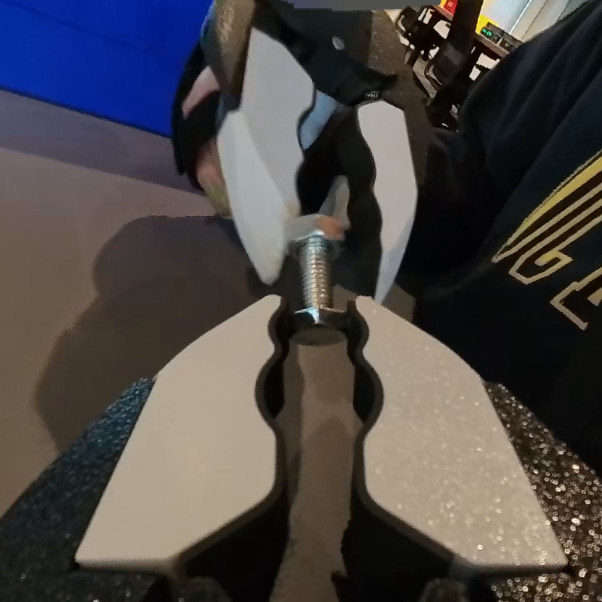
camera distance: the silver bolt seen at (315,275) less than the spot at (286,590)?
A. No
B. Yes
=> B. Yes
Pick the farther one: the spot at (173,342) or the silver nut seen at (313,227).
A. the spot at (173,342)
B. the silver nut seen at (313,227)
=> A. the spot at (173,342)
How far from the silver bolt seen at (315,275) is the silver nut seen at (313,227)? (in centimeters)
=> 1.6 centimeters
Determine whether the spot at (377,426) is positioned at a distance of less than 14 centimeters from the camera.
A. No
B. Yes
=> B. Yes
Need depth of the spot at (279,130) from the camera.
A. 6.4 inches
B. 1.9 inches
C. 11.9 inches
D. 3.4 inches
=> A. 6.4 inches
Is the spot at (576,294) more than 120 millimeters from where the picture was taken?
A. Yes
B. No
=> A. Yes
